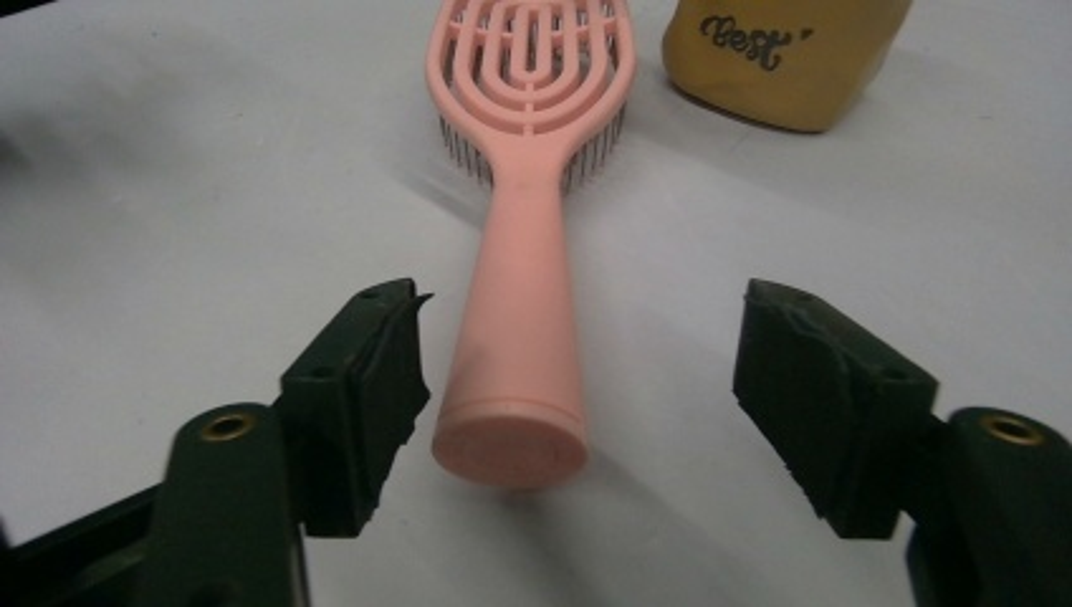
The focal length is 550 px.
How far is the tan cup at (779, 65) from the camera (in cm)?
19.5
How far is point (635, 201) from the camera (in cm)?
18.9
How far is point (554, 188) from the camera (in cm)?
16.3
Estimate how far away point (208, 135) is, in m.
0.229
